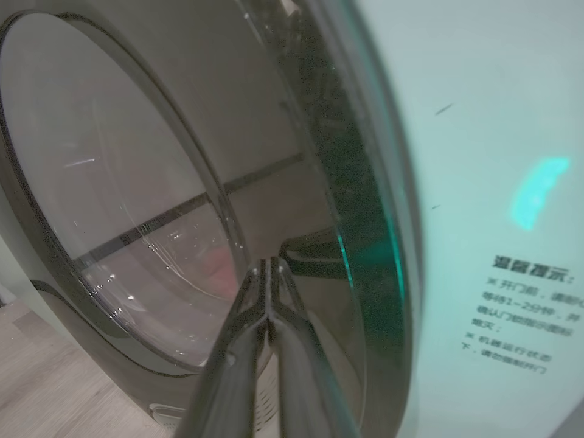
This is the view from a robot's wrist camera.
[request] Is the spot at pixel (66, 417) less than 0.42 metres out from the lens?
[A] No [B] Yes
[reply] A
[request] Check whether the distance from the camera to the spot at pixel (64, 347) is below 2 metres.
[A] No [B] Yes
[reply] B
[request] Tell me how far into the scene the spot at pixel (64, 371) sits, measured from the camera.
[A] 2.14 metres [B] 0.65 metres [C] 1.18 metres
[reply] B
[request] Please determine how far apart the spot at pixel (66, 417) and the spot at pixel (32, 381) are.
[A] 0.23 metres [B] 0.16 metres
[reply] B
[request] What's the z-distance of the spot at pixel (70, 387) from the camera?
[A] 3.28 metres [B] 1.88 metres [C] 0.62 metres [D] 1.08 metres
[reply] C
